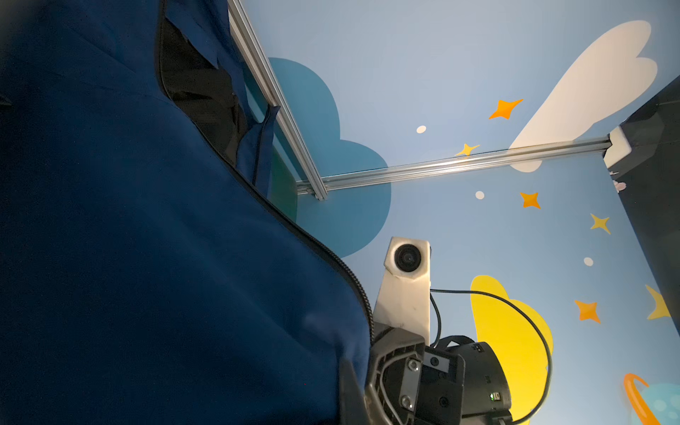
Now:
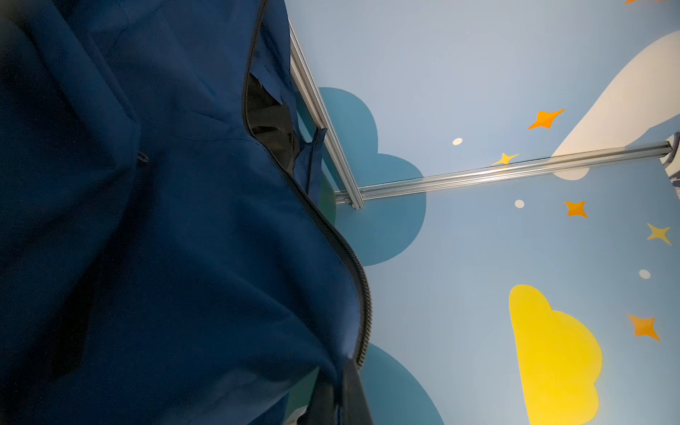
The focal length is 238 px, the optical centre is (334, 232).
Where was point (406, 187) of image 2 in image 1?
[371, 177]
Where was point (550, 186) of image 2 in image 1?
[507, 178]
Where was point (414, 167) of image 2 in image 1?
[379, 156]
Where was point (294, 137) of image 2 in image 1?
[239, 113]
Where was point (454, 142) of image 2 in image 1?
[418, 130]
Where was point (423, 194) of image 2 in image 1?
[388, 185]
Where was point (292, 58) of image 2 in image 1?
[232, 18]
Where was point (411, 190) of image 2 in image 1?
[375, 180]
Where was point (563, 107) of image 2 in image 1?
[521, 97]
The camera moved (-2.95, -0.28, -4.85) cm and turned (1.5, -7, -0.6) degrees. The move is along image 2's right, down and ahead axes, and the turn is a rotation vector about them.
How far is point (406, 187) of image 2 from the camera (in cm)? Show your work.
Same point in image 1: (371, 177)
Lens distortion: small
Without the rotation = (371, 177) rotated by (-1.5, 7, 0.6) degrees = (402, 183)
Parallax in x = 402 - 406 = -4 px, too small to triangulate
Depth ~ 79.6 cm
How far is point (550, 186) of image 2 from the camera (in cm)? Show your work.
Same point in image 1: (507, 178)
Lens distortion: small
Without the rotation = (507, 178) rotated by (-1.5, 7, 0.6) degrees = (555, 181)
Parallax in x = 555 - 550 = 5 px, too small to triangulate
Depth ~ 67.7 cm
